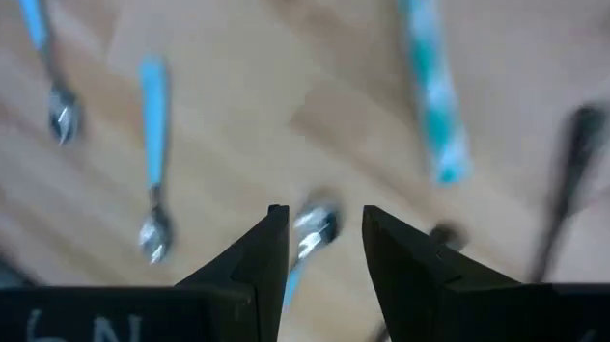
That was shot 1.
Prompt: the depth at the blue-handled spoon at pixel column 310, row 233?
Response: The blue-handled spoon at pixel column 310, row 233 sits about 0.212 m away.

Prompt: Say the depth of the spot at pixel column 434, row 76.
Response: The camera is 0.155 m from the spot at pixel column 434, row 76.

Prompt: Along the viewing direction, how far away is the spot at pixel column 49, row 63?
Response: That's 0.223 m.

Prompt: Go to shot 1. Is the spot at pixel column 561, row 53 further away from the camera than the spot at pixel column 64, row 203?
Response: No

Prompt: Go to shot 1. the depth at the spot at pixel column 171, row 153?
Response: I'd say 0.224 m.

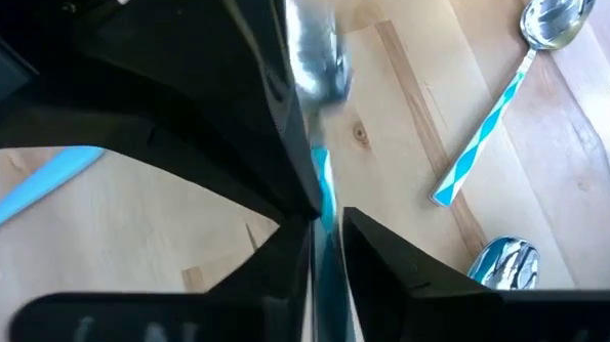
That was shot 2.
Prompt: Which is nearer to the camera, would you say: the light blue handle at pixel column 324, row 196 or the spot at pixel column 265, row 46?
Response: The spot at pixel column 265, row 46 is closer.

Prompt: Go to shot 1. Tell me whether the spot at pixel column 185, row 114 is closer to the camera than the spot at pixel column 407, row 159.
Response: No

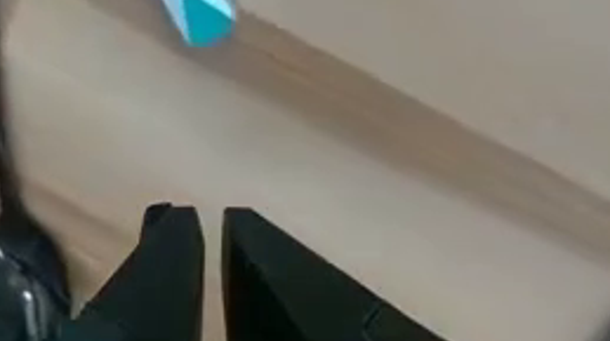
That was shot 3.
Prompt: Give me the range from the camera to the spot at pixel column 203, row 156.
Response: Roughly 0.215 m from the viewpoint.

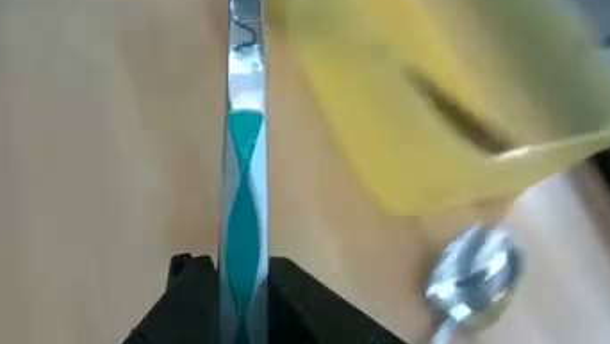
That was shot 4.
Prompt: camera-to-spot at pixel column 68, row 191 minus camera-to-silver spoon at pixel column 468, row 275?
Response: I'd say -0.041 m.

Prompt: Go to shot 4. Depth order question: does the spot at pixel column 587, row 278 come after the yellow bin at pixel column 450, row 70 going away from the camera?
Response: No

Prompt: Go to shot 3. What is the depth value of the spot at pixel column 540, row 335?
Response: Its depth is about 0.212 m.

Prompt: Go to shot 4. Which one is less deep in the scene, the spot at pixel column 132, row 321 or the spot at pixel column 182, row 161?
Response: That's the spot at pixel column 132, row 321.

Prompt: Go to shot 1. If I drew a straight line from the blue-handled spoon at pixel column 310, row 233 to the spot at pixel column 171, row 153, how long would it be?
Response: Around 0.114 m, point to point.

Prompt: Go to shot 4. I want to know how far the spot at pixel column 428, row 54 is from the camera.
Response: Its depth is about 0.384 m.

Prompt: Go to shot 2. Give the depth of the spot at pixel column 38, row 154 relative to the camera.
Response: Estimated at 0.197 m.

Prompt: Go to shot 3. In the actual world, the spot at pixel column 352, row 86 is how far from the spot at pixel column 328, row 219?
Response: About 0.037 m.

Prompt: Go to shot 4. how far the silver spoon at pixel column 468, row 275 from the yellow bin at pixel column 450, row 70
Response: Somewhere around 0.151 m.

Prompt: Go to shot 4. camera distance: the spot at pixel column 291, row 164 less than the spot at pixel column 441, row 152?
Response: No

